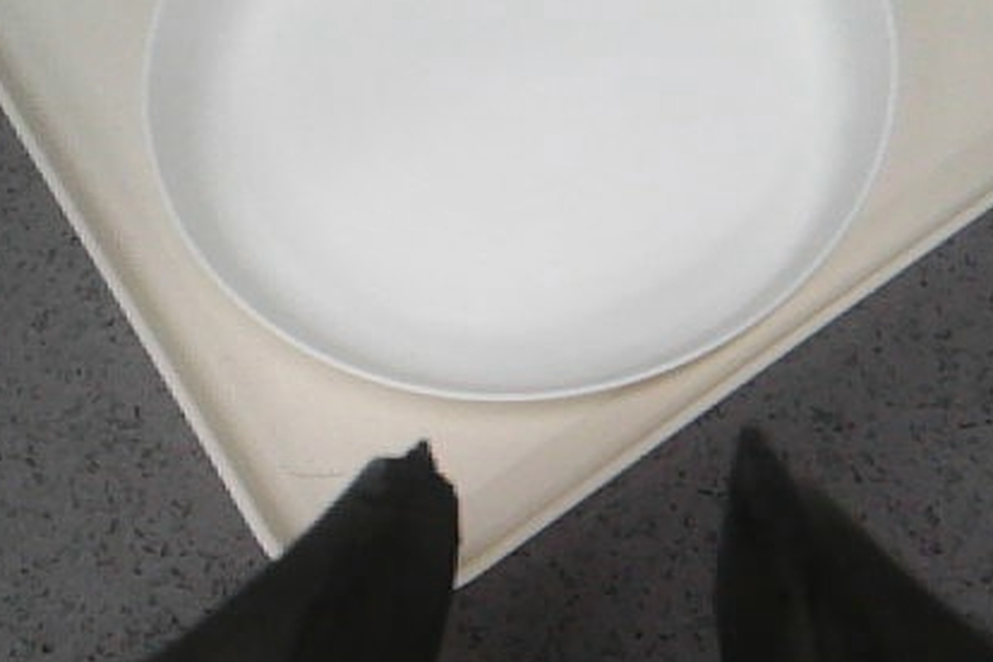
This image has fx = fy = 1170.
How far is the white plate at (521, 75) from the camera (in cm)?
28.9
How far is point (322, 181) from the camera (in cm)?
29.8
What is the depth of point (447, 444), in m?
0.270
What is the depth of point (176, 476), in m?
0.271
